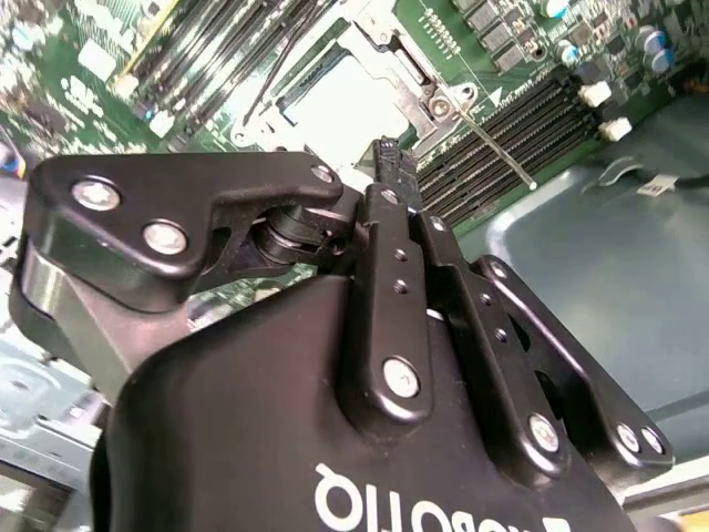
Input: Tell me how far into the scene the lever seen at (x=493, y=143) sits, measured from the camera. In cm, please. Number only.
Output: 20.8
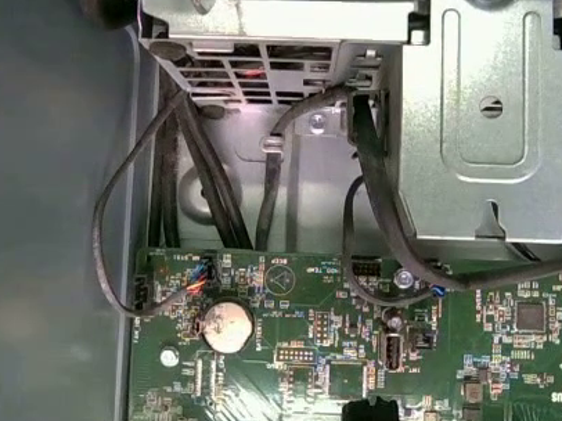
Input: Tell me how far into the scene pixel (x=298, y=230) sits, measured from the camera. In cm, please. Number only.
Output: 24.1
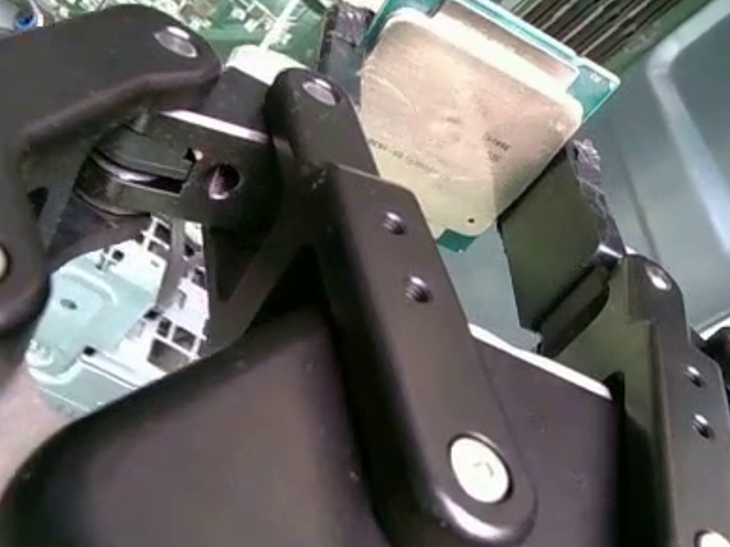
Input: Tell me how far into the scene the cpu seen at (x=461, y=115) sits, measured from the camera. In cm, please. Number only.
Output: 14.4
